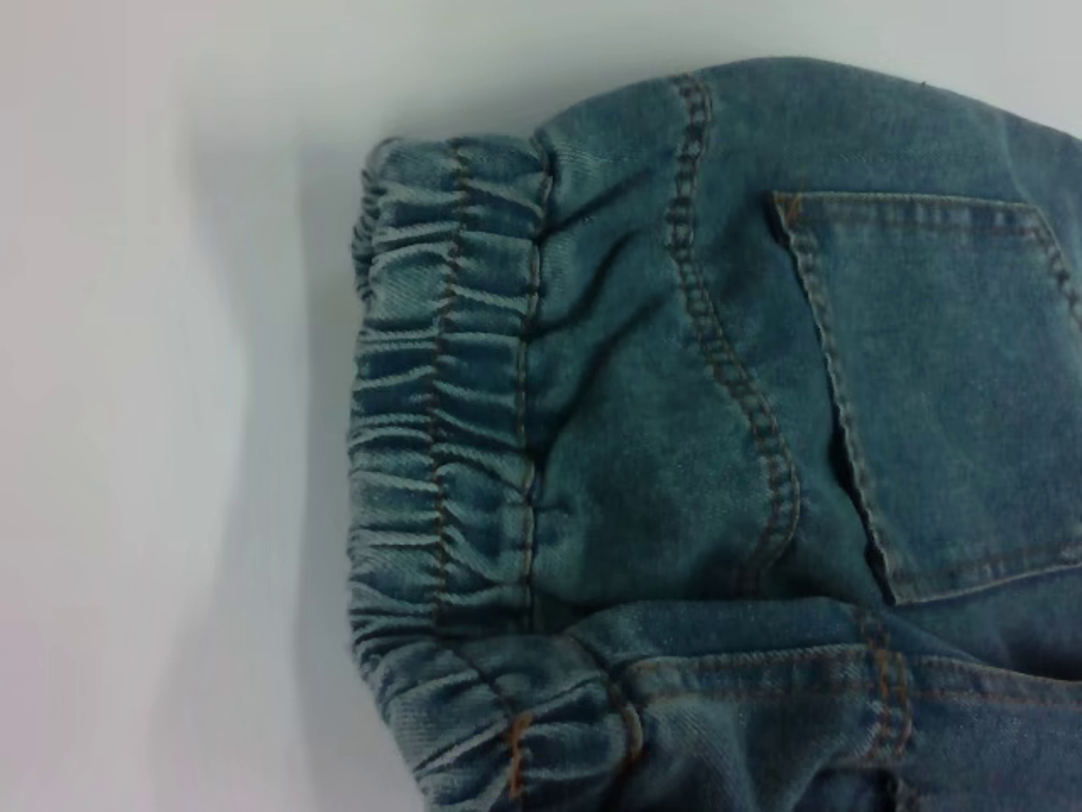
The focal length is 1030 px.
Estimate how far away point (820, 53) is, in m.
0.327
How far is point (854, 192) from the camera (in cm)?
30.0
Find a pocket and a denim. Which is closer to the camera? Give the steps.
Pocket: pixel (944, 300), depth ≈ 31.4 cm
Denim: pixel (715, 410), depth ≈ 24.5 cm
Depths: 24.5 < 31.4
Closer: denim
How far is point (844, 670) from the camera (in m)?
0.236
